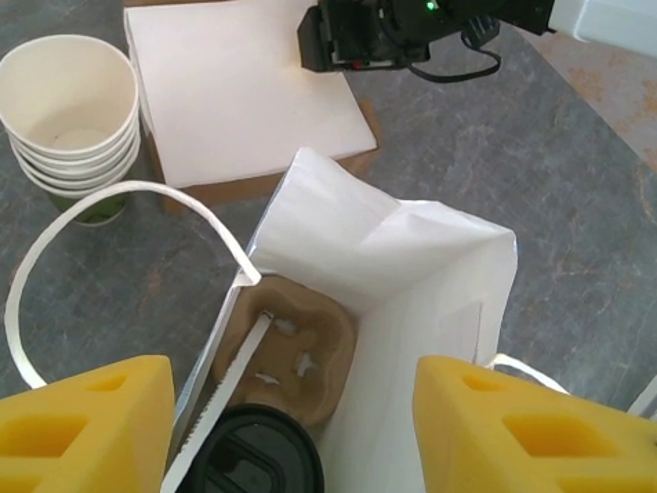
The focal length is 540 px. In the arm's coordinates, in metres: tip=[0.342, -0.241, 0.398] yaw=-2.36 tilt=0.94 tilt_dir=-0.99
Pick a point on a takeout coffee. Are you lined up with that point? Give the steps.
Takeout coffee: pixel (253, 472)
Where the gripper would land, going straight down: (174, 433)
Offset right in the image ≈ 0.041 m
Offset up in the image ≈ -0.024 m
Image right, in the arm's axes = (cos(yaw), sin(yaw)) = (cos(-2.36), sin(-2.36)) = (-0.710, -0.704)
Image up, in the arm's axes = (-sin(yaw), cos(yaw)) = (0.704, -0.710)
Move = offset right * image right + offset up * image up = 0.041 * (-0.710, -0.704) + (-0.024) * (0.704, -0.710) = (-0.046, -0.012) m
Target = tip + move = (0.342, -0.241) + (-0.046, -0.012) = (0.296, -0.253) m
Length of the move = sqrt((-0.046)^2 + (-0.012)^2) = 0.048 m
Lined up (within 0.02 m)? 0.048 >= 0.02, so no
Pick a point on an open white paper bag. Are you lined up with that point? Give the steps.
Open white paper bag: pixel (431, 304)
Where the gripper would land, going straight down: (174, 433)
Offset right in the image ≈ 0.131 m
Offset up in the image ≈ 0.064 m
Image right, in the arm's axes = (cos(yaw), sin(yaw)) = (cos(-2.36), sin(-2.36)) = (-0.710, -0.704)
Image up, in the arm's axes = (-sin(yaw), cos(yaw)) = (0.704, -0.710)
Move = offset right * image right + offset up * image up = 0.131 * (-0.710, -0.704) + 0.064 * (0.704, -0.710) = (-0.048, -0.138) m
Target = tip + move = (0.342, -0.241) + (-0.048, -0.138) = (0.294, -0.379) m
Length of the move = sqrt((-0.048)^2 + (-0.138)^2) = 0.146 m
Lined up (within 0.02 m)? 0.146 >= 0.02, so no
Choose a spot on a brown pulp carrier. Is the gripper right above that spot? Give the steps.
Brown pulp carrier: pixel (307, 351)
Where the gripper would land, going straight down: (174, 433)
Offset right in the image ≈ 0.107 m
Offset up in the image ≈ 0.065 m
Image right, in the arm's axes = (cos(yaw), sin(yaw)) = (cos(-2.36), sin(-2.36)) = (-0.710, -0.704)
Image up, in the arm's axes = (-sin(yaw), cos(yaw)) = (0.704, -0.710)
Move = offset right * image right + offset up * image up = 0.107 * (-0.710, -0.704) + 0.065 * (0.704, -0.710) = (-0.030, -0.121) m
Target = tip + move = (0.342, -0.241) + (-0.030, -0.121) = (0.312, -0.362) m
Length of the move = sqrt((-0.030)^2 + (-0.121)^2) = 0.125 m
Lined up (within 0.02 m)? 0.125 >= 0.02, so no
